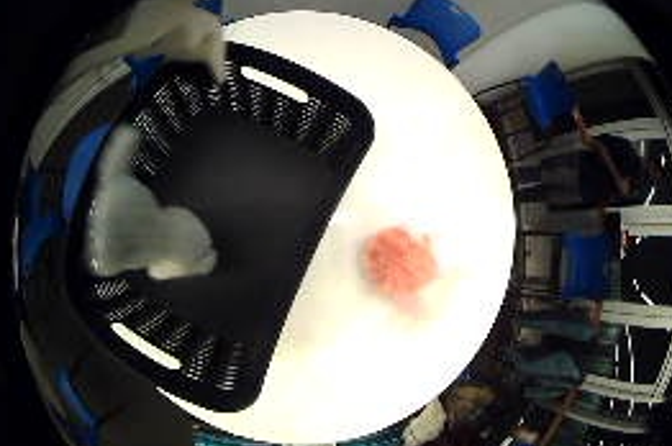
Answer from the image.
(1) Figure out whether the round white table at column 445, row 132 or the pink toy is nearer the camera.
Solution: pink toy
(2) The pink toy: how wide in centimetres? Digits only.
Solution: 11.3
(3) Give me the depth of the basket. Use centimetres. Digits only.
Solution: 22.4
